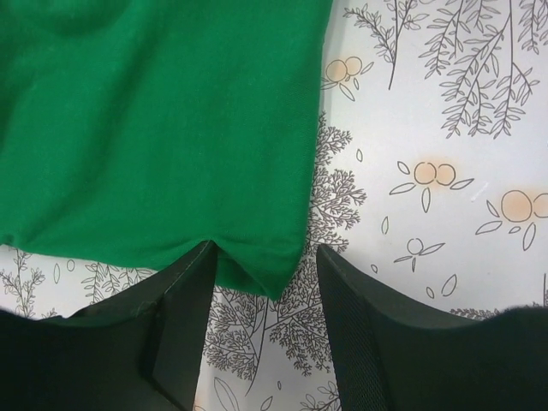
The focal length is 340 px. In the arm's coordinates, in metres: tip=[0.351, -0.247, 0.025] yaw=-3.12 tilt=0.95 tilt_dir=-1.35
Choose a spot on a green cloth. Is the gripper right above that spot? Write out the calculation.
Green cloth: at (158, 119)
Going straight down, the gripper lands at: (266, 248)
Error right in the image ≈ -0.052 m
Error up in the image ≈ 0.061 m
Image right, in the arm's axes = (cos(yaw), sin(yaw)) = (cos(-3.12), sin(-3.12)) = (-1.000, -0.022)
Image up, in the arm's axes = (-sin(yaw), cos(yaw)) = (0.022, -1.000)
Move = error right × image right + error up × image up = -0.052 × (-1.000, -0.022) + 0.061 × (0.022, -1.000) = (0.053, -0.060) m
Target = tip + move = (0.351, -0.247) + (0.053, -0.060) = (0.404, -0.307) m
Distance to move = √(0.053² + (-0.060)²) = 0.080 m
Lined up (within 0.02 m)? 0.080 ≥ 0.02, so no
